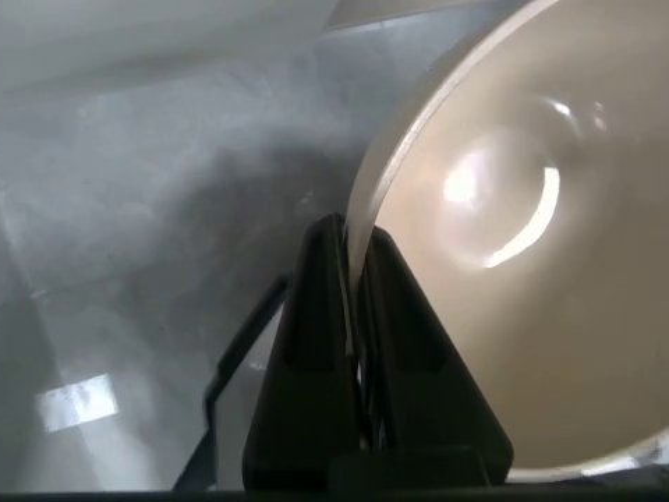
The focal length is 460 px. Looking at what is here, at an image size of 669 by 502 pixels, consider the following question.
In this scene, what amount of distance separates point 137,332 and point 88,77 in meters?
0.397

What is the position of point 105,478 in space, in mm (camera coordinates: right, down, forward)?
(-372, 370, 707)

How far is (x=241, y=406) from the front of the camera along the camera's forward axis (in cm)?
46.1

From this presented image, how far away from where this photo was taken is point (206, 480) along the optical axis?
0.482 m

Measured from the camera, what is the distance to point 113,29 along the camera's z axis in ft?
0.936

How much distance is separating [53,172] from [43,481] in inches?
16.21

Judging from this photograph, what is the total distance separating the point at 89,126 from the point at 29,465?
0.447 m

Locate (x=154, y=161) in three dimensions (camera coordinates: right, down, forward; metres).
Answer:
(-0.246, -0.123, 0.606)

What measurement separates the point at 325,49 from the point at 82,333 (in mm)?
534

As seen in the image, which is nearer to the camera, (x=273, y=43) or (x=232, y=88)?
(x=273, y=43)

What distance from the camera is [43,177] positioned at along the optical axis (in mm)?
585

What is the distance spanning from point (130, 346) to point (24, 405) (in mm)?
149

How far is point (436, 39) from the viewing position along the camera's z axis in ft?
2.140

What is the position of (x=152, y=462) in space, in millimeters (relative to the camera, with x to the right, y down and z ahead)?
(-295, 342, 712)

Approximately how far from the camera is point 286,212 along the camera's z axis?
0.656 meters

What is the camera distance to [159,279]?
641 mm

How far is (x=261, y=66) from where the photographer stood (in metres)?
0.615

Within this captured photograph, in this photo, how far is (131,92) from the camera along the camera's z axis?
587 mm

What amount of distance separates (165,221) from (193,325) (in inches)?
6.34

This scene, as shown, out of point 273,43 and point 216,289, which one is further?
point 216,289
